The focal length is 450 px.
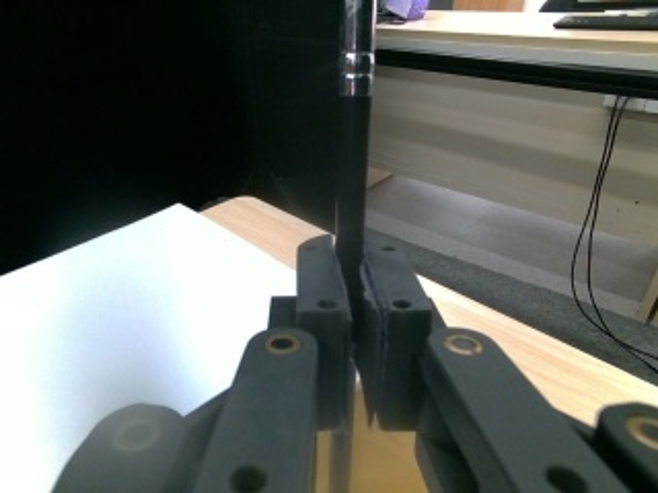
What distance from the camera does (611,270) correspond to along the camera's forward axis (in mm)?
1352

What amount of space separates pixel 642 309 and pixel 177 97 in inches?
53.97

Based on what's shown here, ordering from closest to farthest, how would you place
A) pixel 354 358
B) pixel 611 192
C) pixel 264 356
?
pixel 264 356 < pixel 354 358 < pixel 611 192

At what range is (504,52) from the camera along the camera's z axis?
97.7 cm

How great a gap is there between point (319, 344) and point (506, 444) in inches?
1.37

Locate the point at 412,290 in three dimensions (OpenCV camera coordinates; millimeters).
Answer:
(15, 8, 83)

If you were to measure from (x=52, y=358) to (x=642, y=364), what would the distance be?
4.564 ft

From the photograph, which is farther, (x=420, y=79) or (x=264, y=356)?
(x=420, y=79)

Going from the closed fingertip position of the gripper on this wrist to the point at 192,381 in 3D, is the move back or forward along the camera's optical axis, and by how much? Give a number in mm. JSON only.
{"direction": "forward", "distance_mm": 207}

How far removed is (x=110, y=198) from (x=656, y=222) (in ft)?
4.29

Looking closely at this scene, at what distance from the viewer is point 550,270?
1.53m

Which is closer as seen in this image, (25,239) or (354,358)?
(354,358)

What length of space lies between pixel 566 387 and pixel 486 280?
1.26 metres

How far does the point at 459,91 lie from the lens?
4.433ft

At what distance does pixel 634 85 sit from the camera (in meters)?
0.76

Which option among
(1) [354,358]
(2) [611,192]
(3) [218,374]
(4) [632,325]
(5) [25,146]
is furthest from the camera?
(4) [632,325]

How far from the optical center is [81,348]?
13.78 inches

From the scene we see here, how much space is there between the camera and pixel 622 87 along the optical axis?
77.1 centimetres

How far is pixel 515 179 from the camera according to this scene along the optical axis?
1358 mm

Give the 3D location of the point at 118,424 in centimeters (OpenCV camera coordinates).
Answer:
(-2.7, 2.3, 5.5)

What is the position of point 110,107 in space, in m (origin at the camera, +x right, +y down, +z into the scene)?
(-0.392, -0.248, 0.774)

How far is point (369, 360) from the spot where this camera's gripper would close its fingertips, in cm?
3.3

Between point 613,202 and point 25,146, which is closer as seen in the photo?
point 25,146

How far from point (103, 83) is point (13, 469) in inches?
26.54

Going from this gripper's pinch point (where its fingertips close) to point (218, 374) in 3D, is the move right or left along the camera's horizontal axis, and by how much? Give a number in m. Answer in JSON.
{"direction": "left", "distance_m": 0.084}

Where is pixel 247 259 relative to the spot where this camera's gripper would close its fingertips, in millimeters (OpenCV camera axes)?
(-85, 7, 337)

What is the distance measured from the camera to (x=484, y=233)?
1.71m
